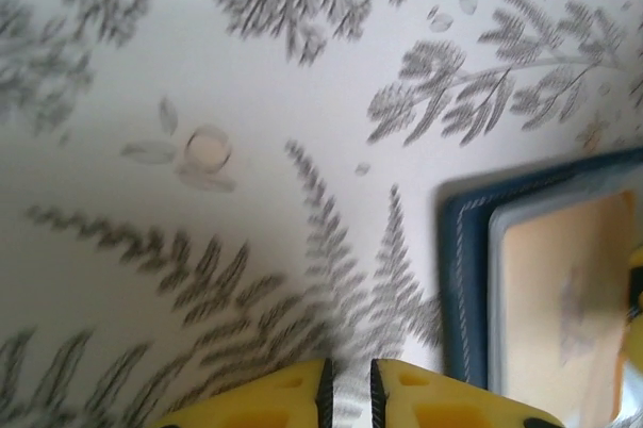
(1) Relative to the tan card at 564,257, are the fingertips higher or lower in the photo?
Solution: lower
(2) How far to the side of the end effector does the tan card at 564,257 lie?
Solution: right: 6.2 cm
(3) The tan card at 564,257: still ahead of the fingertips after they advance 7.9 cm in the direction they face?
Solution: no
